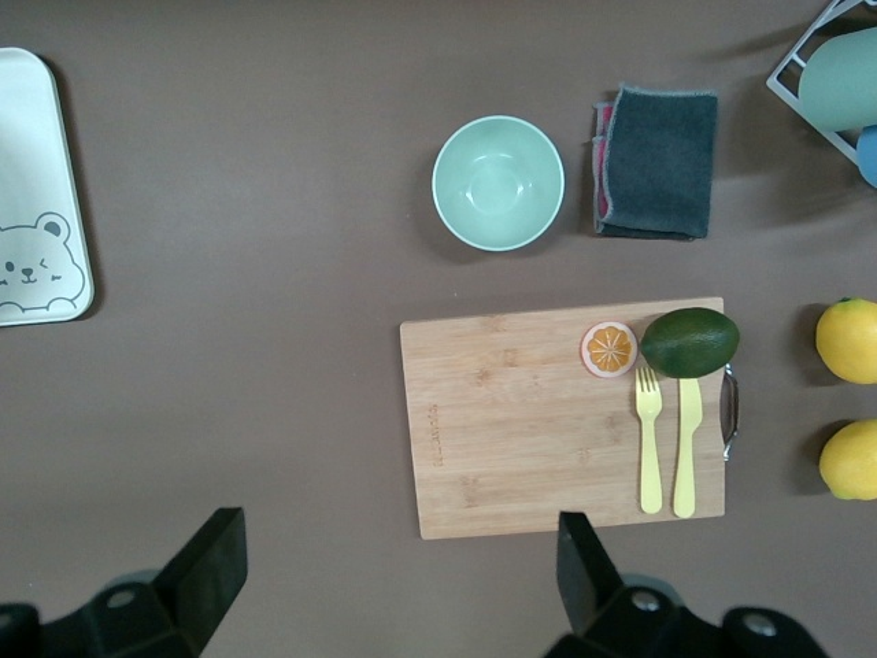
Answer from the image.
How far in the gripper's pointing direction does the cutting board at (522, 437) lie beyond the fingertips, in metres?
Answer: 0.384 m
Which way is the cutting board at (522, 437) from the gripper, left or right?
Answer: right
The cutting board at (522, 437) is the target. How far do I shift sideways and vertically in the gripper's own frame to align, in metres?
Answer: 0.099 m to the right, then 0.098 m down
